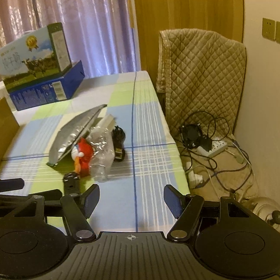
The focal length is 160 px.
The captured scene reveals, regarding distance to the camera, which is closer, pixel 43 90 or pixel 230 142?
pixel 43 90

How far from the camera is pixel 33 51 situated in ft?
1.290

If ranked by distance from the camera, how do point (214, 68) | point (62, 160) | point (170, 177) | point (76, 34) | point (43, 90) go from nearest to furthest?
point (170, 177)
point (62, 160)
point (43, 90)
point (214, 68)
point (76, 34)

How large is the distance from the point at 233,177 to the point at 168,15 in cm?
73.0

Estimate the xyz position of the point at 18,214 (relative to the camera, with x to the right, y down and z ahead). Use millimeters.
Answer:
(-60, 36, 57)

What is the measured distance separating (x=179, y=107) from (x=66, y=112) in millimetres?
477

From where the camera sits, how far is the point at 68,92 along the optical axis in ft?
1.719

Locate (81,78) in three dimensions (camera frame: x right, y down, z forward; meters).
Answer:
(-0.254, -0.276, 0.642)

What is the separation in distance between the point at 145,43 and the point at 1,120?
60.6 centimetres

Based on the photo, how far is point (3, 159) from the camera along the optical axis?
0.343 m

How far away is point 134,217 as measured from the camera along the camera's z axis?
0.772ft

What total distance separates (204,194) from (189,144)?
0.257 m

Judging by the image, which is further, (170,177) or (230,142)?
(230,142)

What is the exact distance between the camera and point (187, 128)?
0.763 m

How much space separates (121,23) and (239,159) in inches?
50.93

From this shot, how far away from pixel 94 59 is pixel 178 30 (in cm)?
103.3

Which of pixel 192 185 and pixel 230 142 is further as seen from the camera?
pixel 230 142

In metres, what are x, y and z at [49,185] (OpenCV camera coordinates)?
(-0.184, 0.092, 0.284)

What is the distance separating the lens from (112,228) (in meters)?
0.222

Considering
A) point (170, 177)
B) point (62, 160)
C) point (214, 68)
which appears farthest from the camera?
point (214, 68)

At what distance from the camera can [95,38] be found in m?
1.171

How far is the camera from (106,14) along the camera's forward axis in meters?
1.034

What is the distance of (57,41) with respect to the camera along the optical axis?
1.381ft
